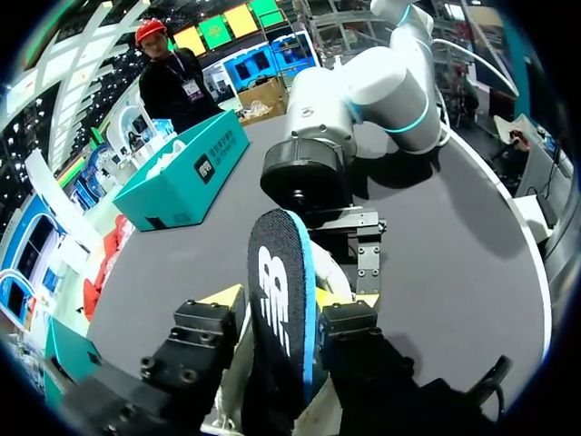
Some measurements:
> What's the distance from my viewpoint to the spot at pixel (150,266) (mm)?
345 millimetres
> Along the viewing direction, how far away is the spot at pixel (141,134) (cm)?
392.1 centimetres
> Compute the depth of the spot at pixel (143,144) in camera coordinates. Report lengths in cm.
404.7 centimetres
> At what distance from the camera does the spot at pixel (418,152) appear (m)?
0.239 metres
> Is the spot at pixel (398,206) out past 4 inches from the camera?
yep
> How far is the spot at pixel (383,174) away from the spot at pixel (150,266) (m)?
0.514 metres
